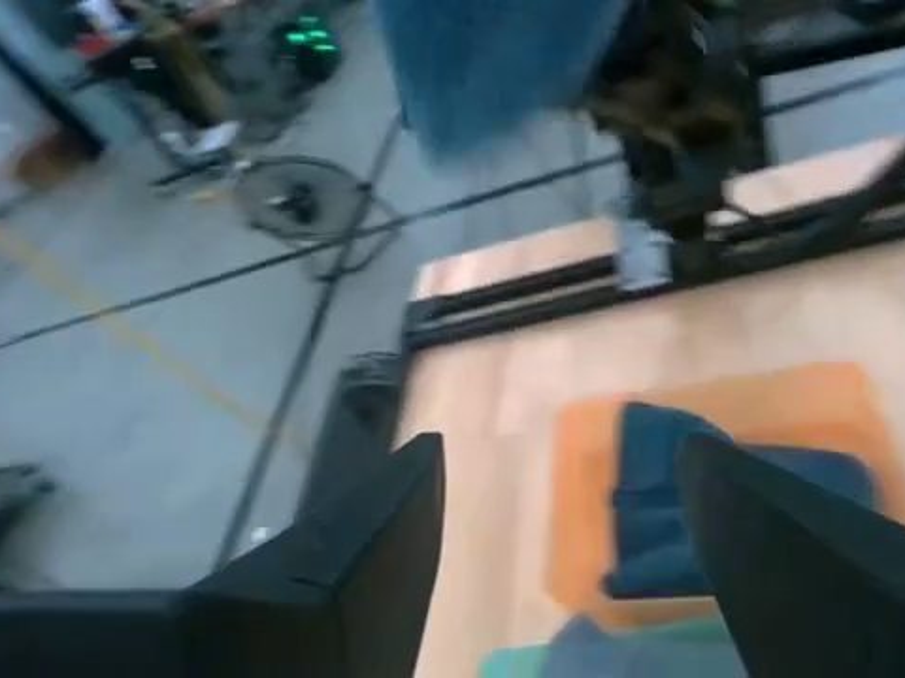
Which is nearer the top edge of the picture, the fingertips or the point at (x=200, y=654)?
the fingertips
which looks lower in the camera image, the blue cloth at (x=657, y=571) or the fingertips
the blue cloth at (x=657, y=571)
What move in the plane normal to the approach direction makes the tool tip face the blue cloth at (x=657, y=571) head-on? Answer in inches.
4.2 inches right, 10.1 inches down
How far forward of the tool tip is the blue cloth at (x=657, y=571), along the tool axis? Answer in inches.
10.6 inches
